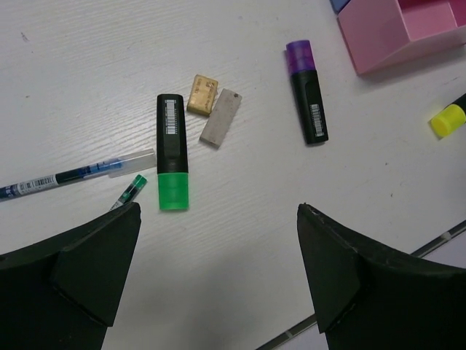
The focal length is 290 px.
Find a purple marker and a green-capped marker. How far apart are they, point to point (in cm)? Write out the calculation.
Purple marker: at (307, 95), depth ≈ 28.5 cm
Green-capped marker: at (172, 153), depth ≈ 25.1 cm
Difference across the image ≈ 14.2 cm
Depth difference = 28.5 − 25.1 = 3.4 cm
Distance = √(difference across the image² + depth difference²) = √(14.2² + 3.4²) = 14.6 cm
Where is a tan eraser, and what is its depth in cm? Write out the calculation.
Position in the image: (202, 95)
Edges: (198, 113), (208, 77)
Size in pixels = √((208 − 198)² + (113 − 77)²) = 37 px
Actual size ≈ 3.5 cm
Distance from the camera = focal length × actual size ÷ size in pixels = 290 × 3.5 ÷ 37 = 27.4 cm
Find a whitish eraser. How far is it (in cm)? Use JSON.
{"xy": [220, 118], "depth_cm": 26.7}
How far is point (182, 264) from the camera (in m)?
0.261
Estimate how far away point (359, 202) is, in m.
0.303
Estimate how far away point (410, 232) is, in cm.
31.4
